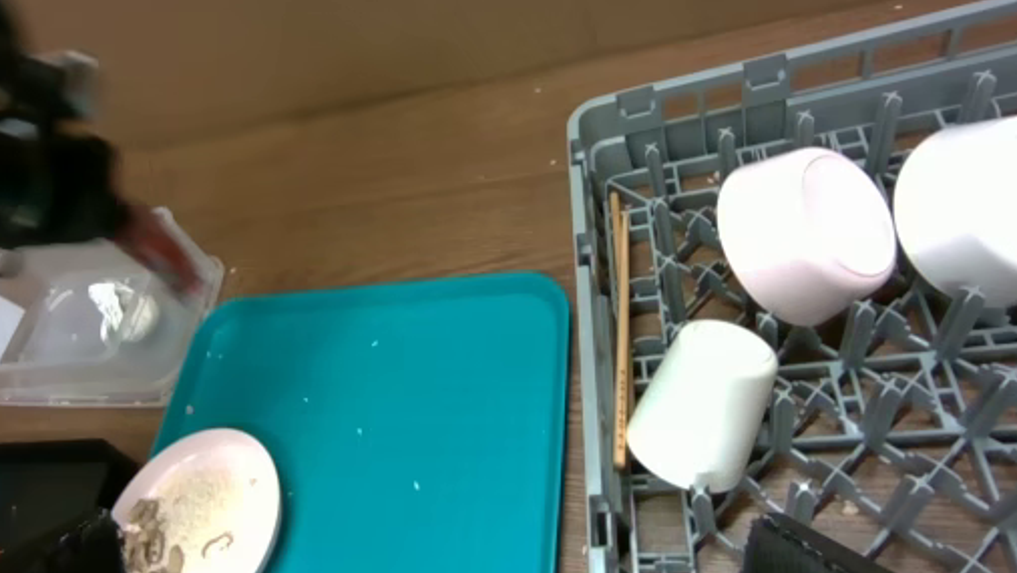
The white bowl at (987, 181) is placed, relative to the small cup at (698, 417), to the right in this shot.
In this shot, the vertical image direction of the small cup with respect to the white bowl at (987, 181) is down.
